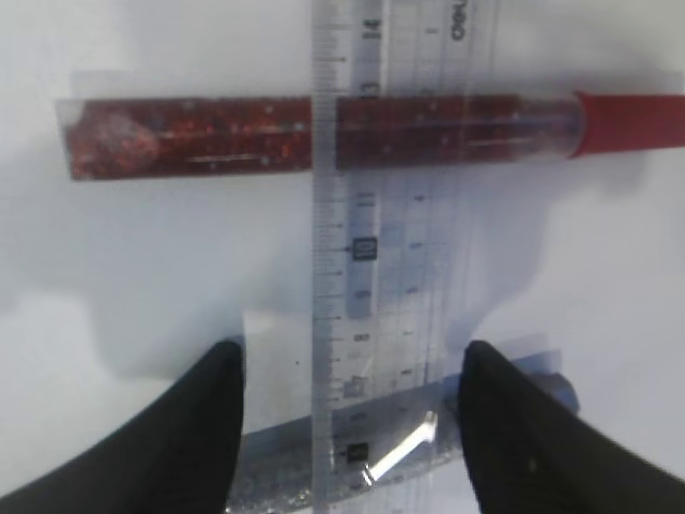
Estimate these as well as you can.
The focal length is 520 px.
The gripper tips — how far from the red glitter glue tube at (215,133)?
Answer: about 2.5 in
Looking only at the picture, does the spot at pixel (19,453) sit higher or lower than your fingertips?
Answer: lower
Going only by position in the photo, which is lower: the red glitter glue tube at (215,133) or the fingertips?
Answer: the fingertips
